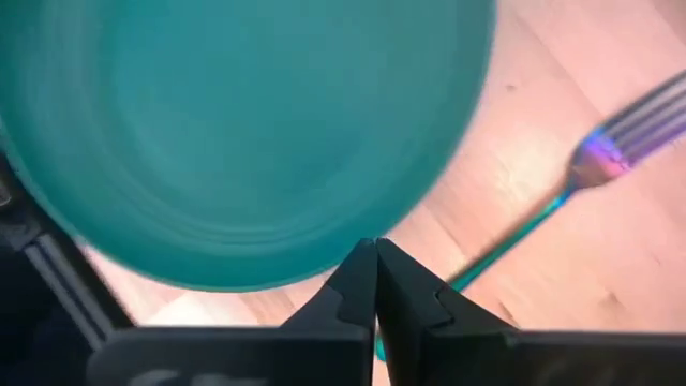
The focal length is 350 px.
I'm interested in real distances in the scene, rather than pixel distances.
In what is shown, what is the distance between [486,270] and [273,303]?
11.9 cm

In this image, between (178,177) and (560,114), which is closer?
(560,114)

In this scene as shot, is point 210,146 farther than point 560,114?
Yes

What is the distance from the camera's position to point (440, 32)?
0.564ft

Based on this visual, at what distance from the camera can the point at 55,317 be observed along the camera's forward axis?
225 mm

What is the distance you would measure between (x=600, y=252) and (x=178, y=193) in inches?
8.80

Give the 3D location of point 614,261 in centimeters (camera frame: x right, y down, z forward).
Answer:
(13.5, 3.4, 17.0)

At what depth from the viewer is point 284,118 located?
18.6 centimetres

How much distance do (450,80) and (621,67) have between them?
0.08 m

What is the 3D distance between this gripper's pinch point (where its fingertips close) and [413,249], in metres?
0.08

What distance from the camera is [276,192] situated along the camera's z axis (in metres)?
0.19

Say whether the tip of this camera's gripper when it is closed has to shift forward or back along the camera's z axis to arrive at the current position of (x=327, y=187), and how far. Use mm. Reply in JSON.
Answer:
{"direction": "forward", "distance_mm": 76}

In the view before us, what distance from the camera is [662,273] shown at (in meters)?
0.17

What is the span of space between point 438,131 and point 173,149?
14.5 centimetres

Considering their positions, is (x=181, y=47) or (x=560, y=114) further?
(x=181, y=47)

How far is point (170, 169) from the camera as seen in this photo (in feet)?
0.64

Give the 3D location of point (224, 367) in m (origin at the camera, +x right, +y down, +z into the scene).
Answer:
(-0.012, 0.018, 0.035)

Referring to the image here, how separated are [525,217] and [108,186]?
22.4 centimetres

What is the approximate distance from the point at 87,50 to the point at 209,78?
7.4cm

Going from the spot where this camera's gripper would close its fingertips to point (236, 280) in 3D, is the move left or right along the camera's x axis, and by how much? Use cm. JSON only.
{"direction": "left", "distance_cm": 6.5}

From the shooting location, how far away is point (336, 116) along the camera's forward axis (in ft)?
0.60

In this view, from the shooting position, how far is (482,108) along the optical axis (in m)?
0.17

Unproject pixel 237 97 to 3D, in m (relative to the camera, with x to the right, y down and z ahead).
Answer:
(-0.057, -0.052, 0.189)

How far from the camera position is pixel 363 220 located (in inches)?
7.03

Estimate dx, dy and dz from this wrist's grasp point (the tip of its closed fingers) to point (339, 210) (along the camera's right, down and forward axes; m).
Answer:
(-0.012, -0.009, 0.073)
